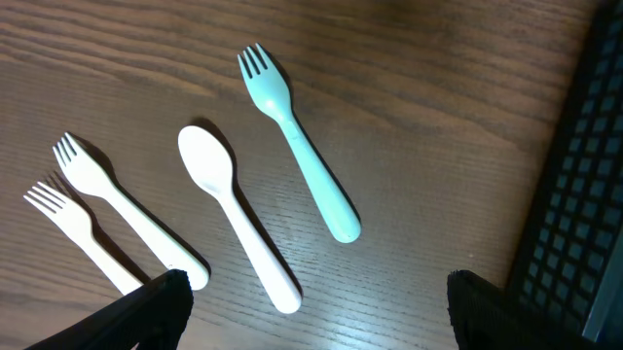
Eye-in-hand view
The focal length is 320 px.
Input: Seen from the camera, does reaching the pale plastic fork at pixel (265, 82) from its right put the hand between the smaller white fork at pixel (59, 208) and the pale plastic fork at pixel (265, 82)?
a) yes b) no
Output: b
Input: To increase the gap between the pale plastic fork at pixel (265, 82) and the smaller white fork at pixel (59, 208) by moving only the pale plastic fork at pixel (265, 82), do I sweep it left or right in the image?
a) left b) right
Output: b
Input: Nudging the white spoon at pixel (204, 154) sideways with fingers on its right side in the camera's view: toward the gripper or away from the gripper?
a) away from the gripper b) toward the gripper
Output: a
